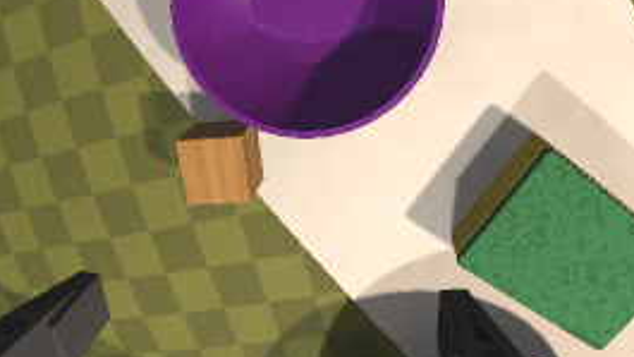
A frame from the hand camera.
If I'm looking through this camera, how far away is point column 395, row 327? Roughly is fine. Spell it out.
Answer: Twenty-eight centimetres.
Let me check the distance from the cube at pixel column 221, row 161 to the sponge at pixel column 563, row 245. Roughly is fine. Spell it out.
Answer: Sixteen centimetres.
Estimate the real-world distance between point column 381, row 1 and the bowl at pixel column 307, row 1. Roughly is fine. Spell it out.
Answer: Three centimetres.
